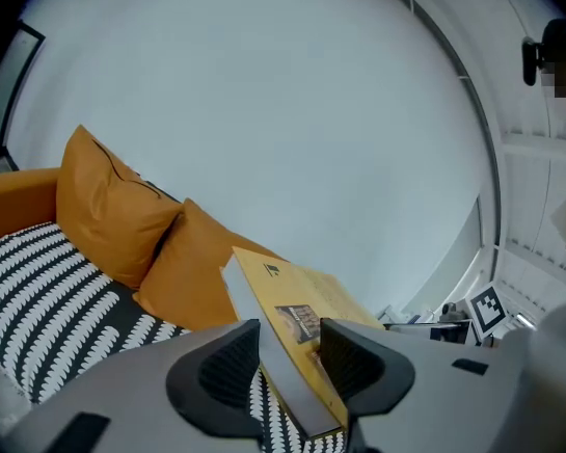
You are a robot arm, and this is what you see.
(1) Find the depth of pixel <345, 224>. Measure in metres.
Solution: 0.654 m
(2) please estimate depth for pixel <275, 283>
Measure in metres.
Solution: 0.130 m
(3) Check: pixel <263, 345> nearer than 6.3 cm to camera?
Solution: no
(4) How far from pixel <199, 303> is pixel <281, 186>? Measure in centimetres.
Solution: 48.7 cm
